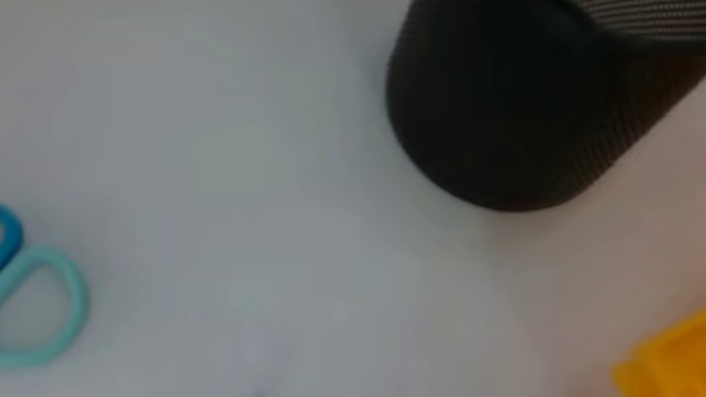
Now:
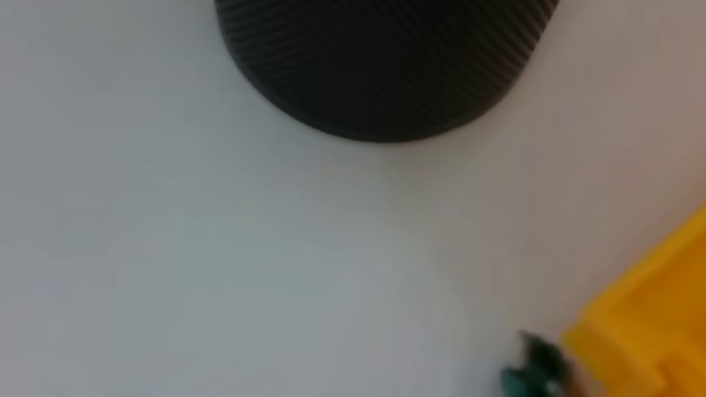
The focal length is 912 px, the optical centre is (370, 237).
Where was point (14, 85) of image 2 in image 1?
[230, 119]
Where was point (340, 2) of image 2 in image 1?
[499, 114]
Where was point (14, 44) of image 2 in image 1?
[234, 89]
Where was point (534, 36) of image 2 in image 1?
[615, 153]
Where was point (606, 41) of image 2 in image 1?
[661, 161]
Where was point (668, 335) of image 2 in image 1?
[689, 375]
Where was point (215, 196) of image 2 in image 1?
[362, 226]
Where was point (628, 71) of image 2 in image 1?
[673, 186]
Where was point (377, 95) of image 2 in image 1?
[498, 175]
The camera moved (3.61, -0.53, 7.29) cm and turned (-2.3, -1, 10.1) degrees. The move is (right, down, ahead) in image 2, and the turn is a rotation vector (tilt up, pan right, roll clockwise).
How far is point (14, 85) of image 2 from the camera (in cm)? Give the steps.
In image 1: (230, 119)
Lens distortion: small
Corrected for the turn = (230, 119) rotated by (2.3, 1, -10.1) degrees = (224, 107)
Disparity in x = 224 - 14 = 210 px
Pixels from centre = 224 - 370 = -146 px
Depth = (focal length × move right - pixels from centre × move ahead) / disparity = (912 × 3.61 - (-146) × 7.29) / 210 = (3292.32 - (-1064.34)) / 210 = 4356.66 / 210 = 20.7 cm
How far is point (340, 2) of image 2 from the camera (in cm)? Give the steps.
In image 1: (499, 114)
Lens distortion: small
Corrected for the turn = (499, 114) rotated by (2.3, 1, -10.1) degrees = (489, 54)
Disparity in x = 489 - 340 = 149 px
Pixels from centre = 489 - 370 = 119 px
Depth = (focal length × move right - pixels from centre × move ahead) / disparity = (912 × 3.61 - 119 × 7.29) / 149 = (3292.32 - 867.51) / 149 = 2424.81 / 149 = 16.3 cm
